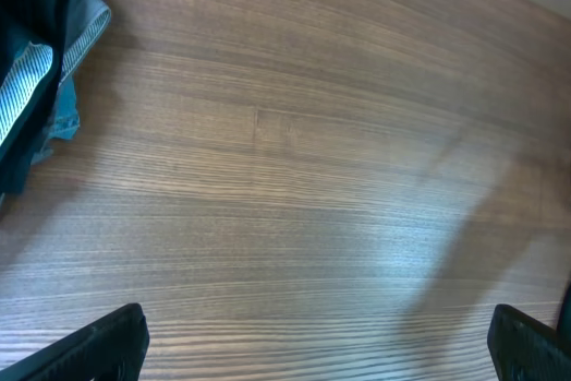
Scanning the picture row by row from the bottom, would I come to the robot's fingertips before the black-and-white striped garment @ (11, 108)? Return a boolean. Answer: True
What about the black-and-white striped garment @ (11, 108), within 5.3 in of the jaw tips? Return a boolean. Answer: False
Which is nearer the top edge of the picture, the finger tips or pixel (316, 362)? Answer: The finger tips
